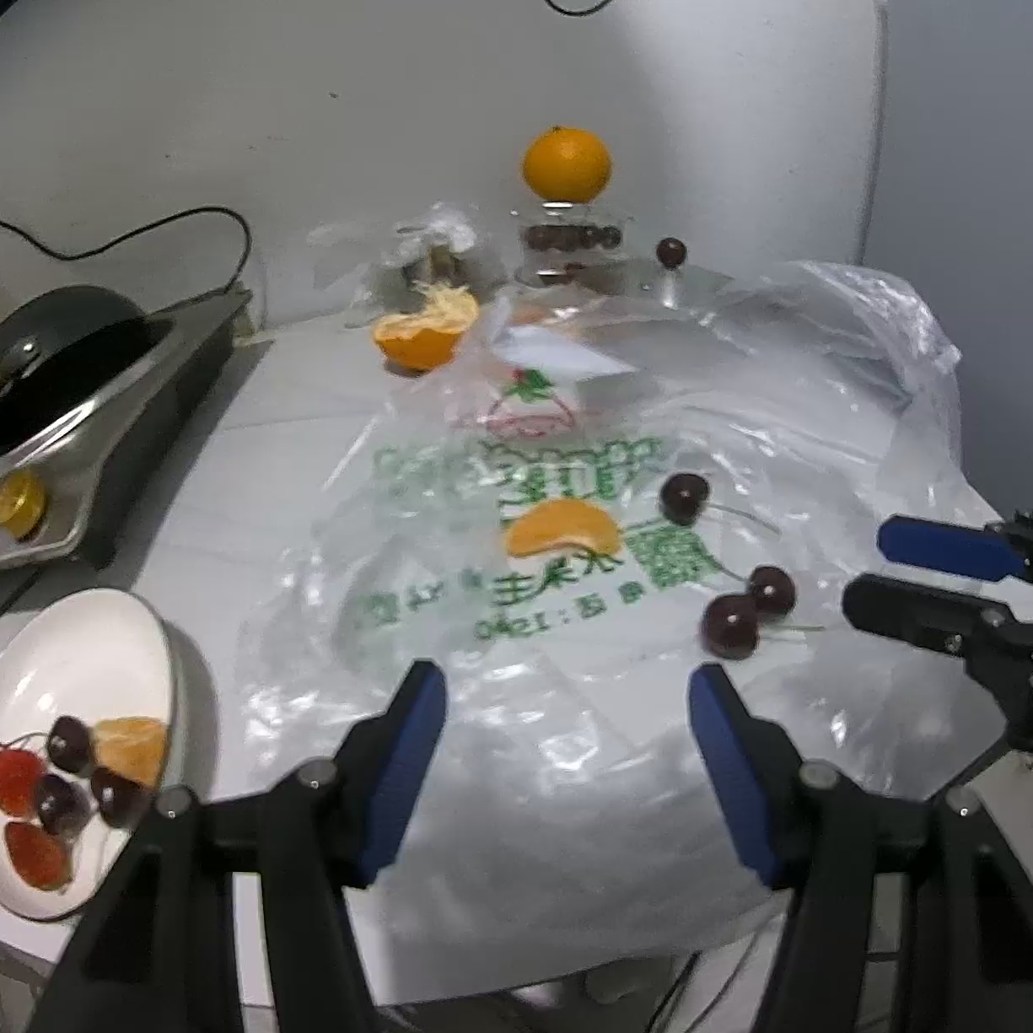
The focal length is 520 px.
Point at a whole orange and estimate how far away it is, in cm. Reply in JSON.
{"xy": [567, 165], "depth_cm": 42.2}
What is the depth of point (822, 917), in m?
0.046
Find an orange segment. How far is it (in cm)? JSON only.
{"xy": [563, 528], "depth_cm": 26.5}
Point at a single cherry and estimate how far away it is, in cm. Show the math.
Location: (685, 496)
Opposite edges: (667, 520), (698, 475)
Span in pixels = √((698 - 667)² + (520 - 475)²) = 55 px
Actual span ≈ 3.1 cm
Depth = focal length × actual span / span in pixels = 520 × 3.1 / 55 = 29.3 cm
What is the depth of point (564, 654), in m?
0.225
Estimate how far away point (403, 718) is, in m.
0.093
